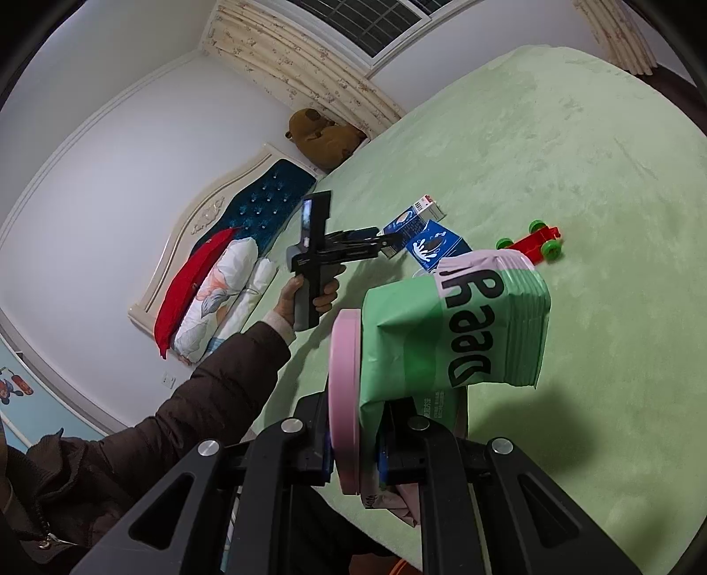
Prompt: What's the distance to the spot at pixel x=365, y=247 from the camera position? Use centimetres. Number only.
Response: 36.5

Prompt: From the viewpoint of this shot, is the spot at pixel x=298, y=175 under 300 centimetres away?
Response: Yes.

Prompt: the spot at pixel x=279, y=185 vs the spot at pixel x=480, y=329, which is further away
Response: spot at pixel x=279, y=185

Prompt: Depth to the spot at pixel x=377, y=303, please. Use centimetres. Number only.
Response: 9.2

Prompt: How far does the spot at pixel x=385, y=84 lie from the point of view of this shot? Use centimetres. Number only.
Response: 165.1

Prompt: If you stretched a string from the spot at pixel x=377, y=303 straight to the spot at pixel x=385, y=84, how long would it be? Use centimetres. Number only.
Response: 236.0

